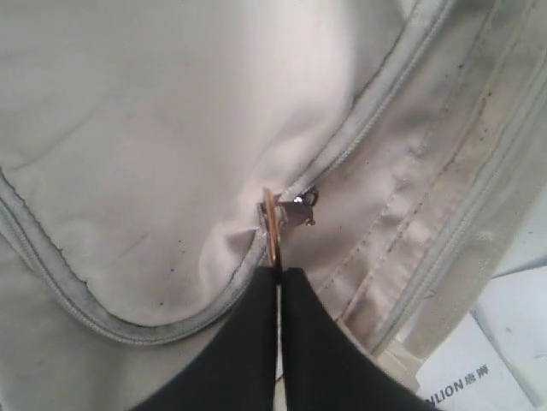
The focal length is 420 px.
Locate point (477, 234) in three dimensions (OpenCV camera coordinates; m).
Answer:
(0.112, 0.026, 0.231)

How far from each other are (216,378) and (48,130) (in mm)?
163

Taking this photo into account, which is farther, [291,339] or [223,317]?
[223,317]

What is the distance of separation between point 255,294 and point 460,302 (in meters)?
0.174

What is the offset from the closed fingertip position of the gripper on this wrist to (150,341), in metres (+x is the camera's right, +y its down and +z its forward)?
(-0.053, 0.033, 0.059)

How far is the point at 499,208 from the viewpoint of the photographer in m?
0.230

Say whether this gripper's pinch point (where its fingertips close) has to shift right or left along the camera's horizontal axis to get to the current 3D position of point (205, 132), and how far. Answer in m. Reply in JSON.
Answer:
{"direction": "left", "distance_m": 0.033}

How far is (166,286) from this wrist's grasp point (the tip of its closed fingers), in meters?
0.083

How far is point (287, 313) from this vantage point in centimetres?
9.2

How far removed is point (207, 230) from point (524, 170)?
0.561 ft

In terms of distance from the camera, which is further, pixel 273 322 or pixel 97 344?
pixel 97 344

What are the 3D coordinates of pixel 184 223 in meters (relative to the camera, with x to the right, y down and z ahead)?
(-0.040, 0.017, 0.192)

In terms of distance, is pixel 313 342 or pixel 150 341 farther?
pixel 150 341

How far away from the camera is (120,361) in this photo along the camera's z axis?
0.181 m

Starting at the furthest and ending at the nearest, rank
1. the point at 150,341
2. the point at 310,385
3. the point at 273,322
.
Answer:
the point at 150,341 > the point at 273,322 > the point at 310,385

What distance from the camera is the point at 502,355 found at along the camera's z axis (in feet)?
0.753

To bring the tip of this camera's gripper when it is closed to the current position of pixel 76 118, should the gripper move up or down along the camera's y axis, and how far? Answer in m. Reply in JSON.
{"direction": "up", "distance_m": 0.063}

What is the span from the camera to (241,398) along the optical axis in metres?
0.061

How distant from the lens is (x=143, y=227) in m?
0.190

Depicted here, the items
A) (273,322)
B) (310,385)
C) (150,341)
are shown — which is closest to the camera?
(310,385)

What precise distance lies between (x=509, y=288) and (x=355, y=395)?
204mm

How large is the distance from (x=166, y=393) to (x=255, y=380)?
0.014 metres

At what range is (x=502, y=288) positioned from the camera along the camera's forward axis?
0.754 feet

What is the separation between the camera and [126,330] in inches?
7.02

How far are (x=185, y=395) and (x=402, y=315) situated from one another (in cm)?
10.6

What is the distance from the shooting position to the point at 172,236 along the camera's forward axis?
0.191 metres

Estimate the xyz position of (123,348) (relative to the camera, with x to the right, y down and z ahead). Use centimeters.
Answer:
(-6.4, 6.9, 18.2)
